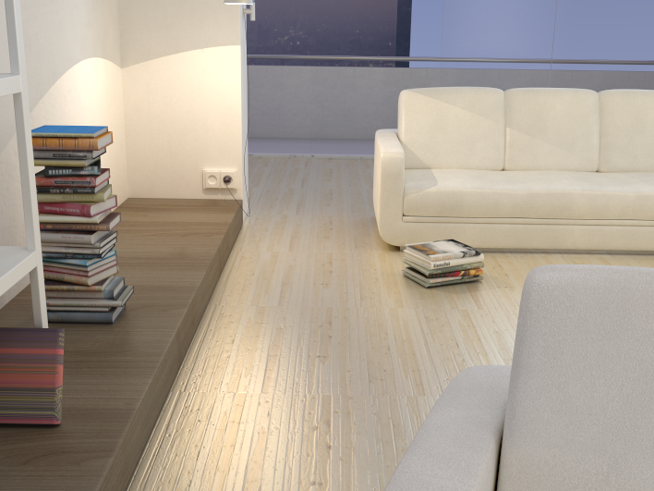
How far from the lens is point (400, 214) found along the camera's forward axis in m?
4.52

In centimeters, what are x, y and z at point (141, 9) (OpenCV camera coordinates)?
(-108, -137, 479)

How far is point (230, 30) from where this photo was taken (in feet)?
15.8

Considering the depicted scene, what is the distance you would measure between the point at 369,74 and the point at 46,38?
526 centimetres

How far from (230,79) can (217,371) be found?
94.5 inches

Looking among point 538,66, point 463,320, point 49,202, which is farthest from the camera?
point 538,66

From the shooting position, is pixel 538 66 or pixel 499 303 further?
pixel 538 66

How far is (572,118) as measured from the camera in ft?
16.4

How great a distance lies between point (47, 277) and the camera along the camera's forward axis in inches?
118

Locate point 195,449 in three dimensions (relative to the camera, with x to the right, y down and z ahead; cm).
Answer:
(-39, 61, 244)

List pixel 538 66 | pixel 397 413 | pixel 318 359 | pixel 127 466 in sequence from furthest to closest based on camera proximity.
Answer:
1. pixel 538 66
2. pixel 318 359
3. pixel 397 413
4. pixel 127 466

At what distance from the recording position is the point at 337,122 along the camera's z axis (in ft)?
28.4

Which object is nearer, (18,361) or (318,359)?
(18,361)

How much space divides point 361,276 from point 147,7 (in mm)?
2065

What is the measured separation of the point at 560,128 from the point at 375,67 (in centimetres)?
381

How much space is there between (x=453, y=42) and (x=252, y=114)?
2.33 meters

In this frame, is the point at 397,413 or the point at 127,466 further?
the point at 397,413

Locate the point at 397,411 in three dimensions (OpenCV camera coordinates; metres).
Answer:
(0.23, 0.55, 2.71)

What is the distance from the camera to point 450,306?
3.72 meters

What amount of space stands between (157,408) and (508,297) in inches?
74.5

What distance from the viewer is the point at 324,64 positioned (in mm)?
13345

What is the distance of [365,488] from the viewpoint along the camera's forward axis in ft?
7.39

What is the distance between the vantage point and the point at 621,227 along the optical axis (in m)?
4.54
